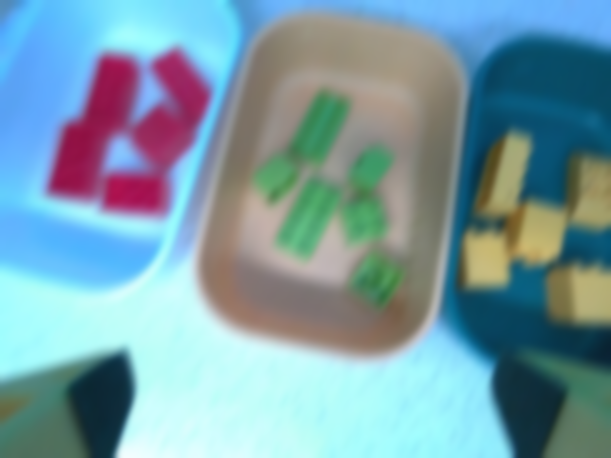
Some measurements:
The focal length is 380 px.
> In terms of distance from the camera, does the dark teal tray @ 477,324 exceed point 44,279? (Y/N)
Y
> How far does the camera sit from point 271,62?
about 0.306 m
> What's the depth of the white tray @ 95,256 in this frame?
about 0.304 m
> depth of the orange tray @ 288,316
about 0.296 m
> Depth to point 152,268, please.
about 0.241 m
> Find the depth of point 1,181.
about 0.285 m
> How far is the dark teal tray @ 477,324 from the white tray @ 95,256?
about 0.314 m
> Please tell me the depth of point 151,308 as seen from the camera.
about 0.301 m
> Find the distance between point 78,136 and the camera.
about 0.303 m
